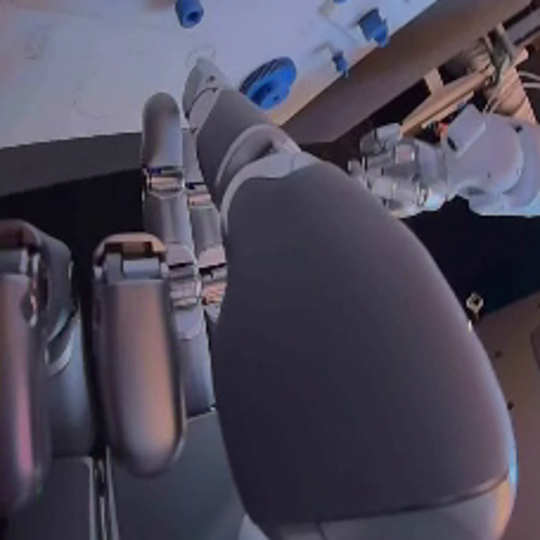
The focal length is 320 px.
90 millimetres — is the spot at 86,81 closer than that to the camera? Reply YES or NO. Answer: NO.
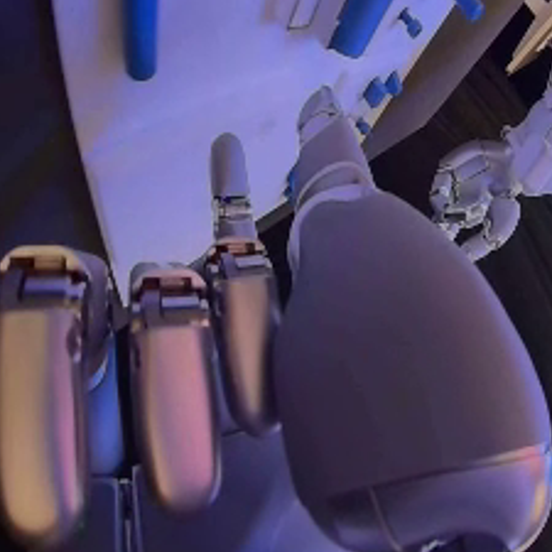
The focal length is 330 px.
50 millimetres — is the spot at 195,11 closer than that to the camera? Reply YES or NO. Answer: NO.
